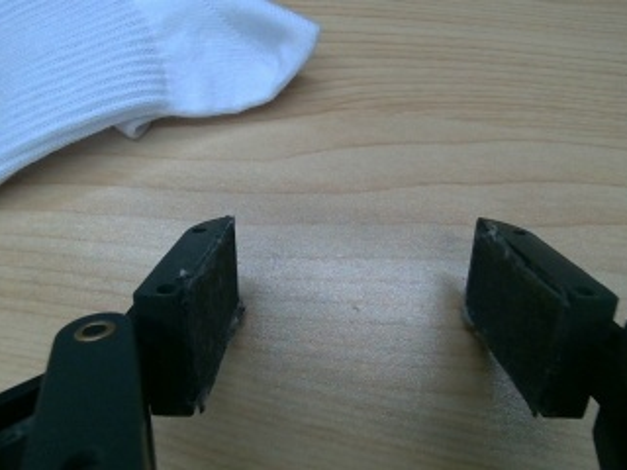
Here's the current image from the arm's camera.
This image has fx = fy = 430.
> Could you estimate how far the point at (210, 188) is from the camera (cm)? Number only.
12.1
> Could you estimate how far the point at (110, 145) is from the camera (cm)? Number only.
13.0
> Could you estimate how far the point at (206, 153) is from the camera (cm)? Number only.
12.8
> Could you estimate how far the point at (243, 382) is from the camera (cm)? Number only.
9.5
> Could you estimate how far the point at (81, 159) is from the camera (cm)? Number only.
12.8
> Could you estimate how far the point at (457, 112) is from the camera (cm)? Number only.
13.5
